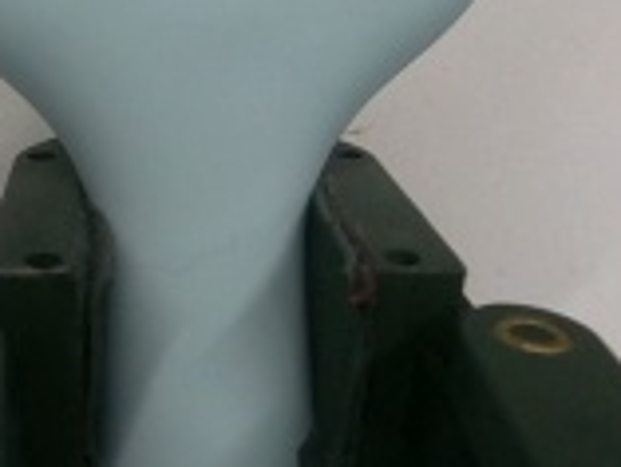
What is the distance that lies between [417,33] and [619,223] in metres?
0.106

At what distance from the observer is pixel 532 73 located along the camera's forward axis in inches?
7.60

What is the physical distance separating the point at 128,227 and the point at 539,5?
5.36 inches

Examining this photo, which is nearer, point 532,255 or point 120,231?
point 120,231

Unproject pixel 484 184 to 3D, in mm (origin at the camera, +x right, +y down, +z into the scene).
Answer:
(33, -10, 179)

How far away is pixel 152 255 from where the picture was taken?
9.3cm

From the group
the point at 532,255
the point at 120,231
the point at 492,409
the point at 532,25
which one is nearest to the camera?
the point at 492,409

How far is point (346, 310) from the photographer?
8.5 centimetres

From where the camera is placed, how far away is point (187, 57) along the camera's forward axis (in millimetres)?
83

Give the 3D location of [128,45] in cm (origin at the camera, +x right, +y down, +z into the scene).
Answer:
(-1.8, -1.8, 8.1)

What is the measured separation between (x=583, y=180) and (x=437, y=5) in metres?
0.105

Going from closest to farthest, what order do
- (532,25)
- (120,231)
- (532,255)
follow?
(120,231) → (532,255) → (532,25)

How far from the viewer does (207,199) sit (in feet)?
0.301

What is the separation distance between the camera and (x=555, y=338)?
0.084 m

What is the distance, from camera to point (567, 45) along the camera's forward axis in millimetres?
198

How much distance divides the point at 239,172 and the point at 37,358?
0.095 feet

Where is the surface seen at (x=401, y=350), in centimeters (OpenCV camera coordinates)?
(0.8, 1.1, 8.3)

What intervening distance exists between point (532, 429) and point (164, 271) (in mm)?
42

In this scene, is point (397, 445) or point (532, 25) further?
point (532, 25)

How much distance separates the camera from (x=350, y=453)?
0.086 metres

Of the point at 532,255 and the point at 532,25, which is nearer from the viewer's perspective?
the point at 532,255

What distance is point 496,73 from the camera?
0.191 meters

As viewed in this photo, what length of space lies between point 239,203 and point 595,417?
0.133ft
